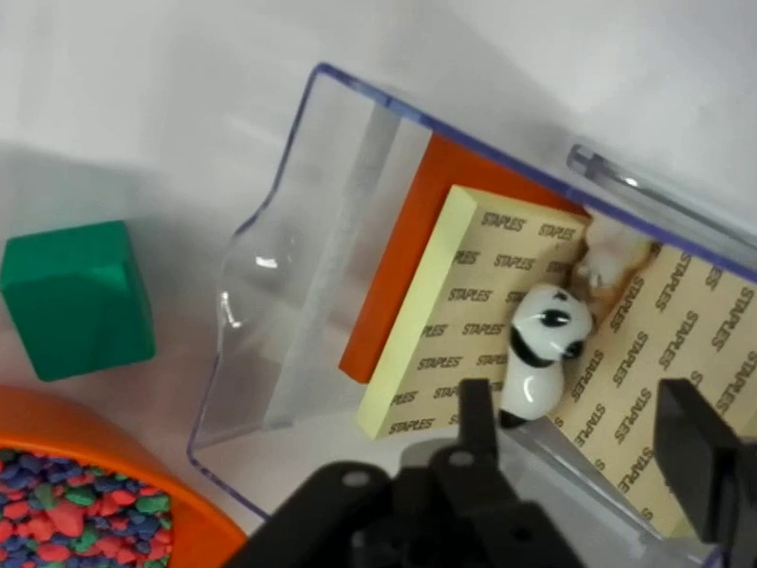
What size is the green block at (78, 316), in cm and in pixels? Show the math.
Physical size ≈ 4.0 cm
Edge pixels: (59, 229), (91, 372)
Size in pixels = √((91 − 59)² + (372 − 229)²) = 147 px
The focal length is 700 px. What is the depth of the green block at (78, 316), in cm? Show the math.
Depth = focal length × physical size ÷ size in pixels = 700 × 4.0 ÷ 147 = 19.0 cm
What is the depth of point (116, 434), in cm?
19.6
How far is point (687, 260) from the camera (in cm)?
20.3
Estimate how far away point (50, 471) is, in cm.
21.4
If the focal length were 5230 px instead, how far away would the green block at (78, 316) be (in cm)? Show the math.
Depth = focal length × physical size ÷ size in pixels = 5230 × 4.0 ÷ 147 = 142.3 cm
